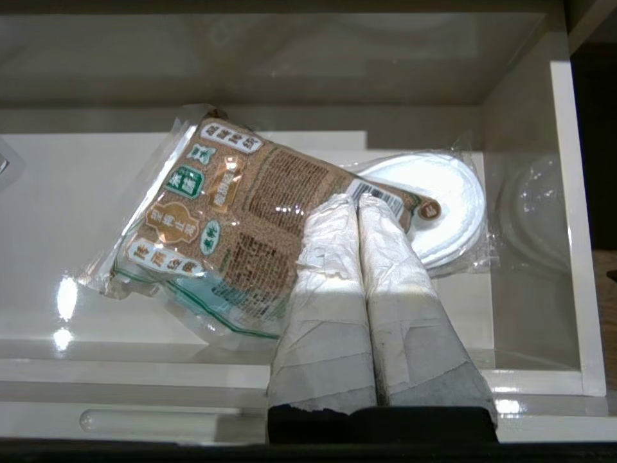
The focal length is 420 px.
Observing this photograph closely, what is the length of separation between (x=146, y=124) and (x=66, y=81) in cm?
8.3

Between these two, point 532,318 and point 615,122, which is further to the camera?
point 615,122

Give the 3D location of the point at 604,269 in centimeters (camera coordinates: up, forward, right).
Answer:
(-7.3, 77.2, 56.7)

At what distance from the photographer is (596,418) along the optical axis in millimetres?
213

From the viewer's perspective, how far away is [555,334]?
11.57 inches

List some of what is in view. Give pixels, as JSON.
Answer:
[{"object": "clear round lid", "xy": [455, 206]}]

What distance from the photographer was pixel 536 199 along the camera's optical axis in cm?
32.1

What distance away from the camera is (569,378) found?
0.261 metres

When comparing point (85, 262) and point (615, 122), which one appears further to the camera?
point (615, 122)

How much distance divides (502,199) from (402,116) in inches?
5.42

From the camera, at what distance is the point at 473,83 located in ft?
1.303

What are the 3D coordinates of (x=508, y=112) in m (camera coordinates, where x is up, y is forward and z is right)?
(0.109, 0.372, 0.182)

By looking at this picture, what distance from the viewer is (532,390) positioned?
26.1 centimetres

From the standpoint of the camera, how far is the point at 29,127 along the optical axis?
468 mm

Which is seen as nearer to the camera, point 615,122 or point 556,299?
point 556,299

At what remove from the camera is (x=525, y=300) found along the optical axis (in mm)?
342

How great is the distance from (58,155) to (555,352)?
1.679 feet

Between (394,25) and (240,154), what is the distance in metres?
0.168
